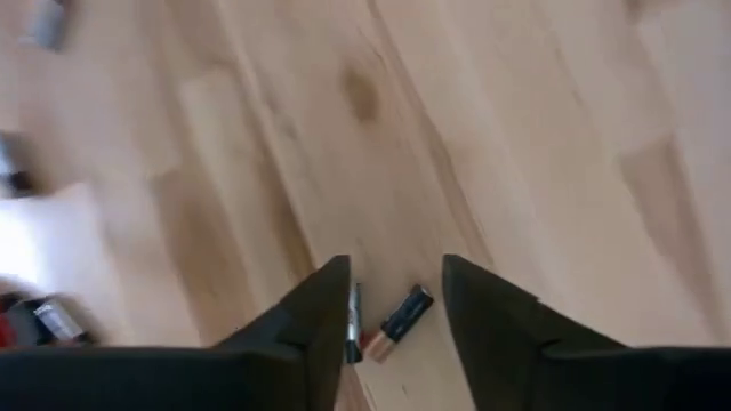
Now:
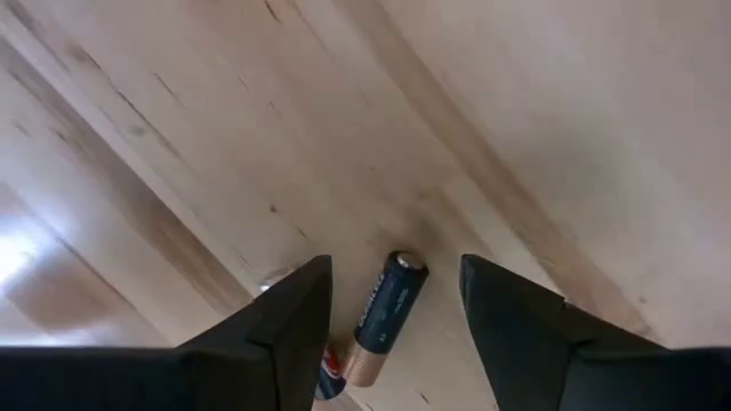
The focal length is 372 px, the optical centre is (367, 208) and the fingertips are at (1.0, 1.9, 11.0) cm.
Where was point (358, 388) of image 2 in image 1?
[372, 363]
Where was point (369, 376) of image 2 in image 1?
[383, 355]
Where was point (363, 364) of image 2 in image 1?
[381, 345]
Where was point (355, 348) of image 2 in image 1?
[379, 334]
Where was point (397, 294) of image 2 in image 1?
[415, 304]
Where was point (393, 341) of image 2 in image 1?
[403, 335]
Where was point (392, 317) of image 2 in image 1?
[408, 319]
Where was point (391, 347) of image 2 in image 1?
[400, 339]
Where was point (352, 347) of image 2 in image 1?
[377, 334]
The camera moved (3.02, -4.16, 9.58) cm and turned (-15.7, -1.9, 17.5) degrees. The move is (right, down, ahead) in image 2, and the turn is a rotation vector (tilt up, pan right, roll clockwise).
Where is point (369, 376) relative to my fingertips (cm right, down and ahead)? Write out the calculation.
In image 1: (383, 355)
Lens distortion: small
Corrected for the turn = (383, 355) rotated by (15.7, 1.9, -17.5) degrees = (420, 235)
Shift in y = 235 - 376 = -141 px
Pixels from centre = 235 - 208 = 27 px
Depth = (focal length · move down - pixels from centre · move ahead) / shift = (372 · (-4.16) - 27 · 9.58) / (-141) = (-1547.52 - 258.66) / (-141) = -1806.18 / (-141) = 12.8 cm
Right of the camera = (x - centre x) · depth / focal length = (369 - 367) · 12.8 / 372 = 0.1 cm
Down from the camera = (y - centre y) · depth / focal length = (376 - 208) · 12.8 / 372 = 5.8 cm
Offset = (right, down, depth) - fingertips = (0.1, 5.8, 12.8) - (1.0, 1.9, 11.0) = (-0.9, 3.9, 1.8) cm
If I closed now, would that point be between the fingertips? no
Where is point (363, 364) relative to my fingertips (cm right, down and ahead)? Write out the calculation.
In image 1: (381, 345)
Lens distortion: small
Corrected for the turn = (381, 345) rotated by (15.7, 1.9, -17.5) degrees = (416, 228)
Shift in y = 228 - 364 = -136 px
Pixels from centre = 228 - 208 = 20 px
Depth = (focal length · move down - pixels from centre · move ahead) / shift = (372 · (-4.16) - 20 · 9.58) / (-136) = (-1547.52 - 191.6) / (-136) = -1739.12 / (-136) = 12.8 cm
Right of the camera = (x - centre x) · depth / focal length = (363 - 367) · 12.8 / 372 = -0.1 cm
Down from the camera = (y - centre y) · depth / focal length = (364 - 208) · 12.8 / 372 = 5.4 cm
Offset = (right, down, depth) - fingertips = (-0.1, 5.4, 12.8) - (1.0, 1.9, 11.0) = (-1.1, 3.5, 1.8) cm
If I closed now, would that point be between the fingertips? no
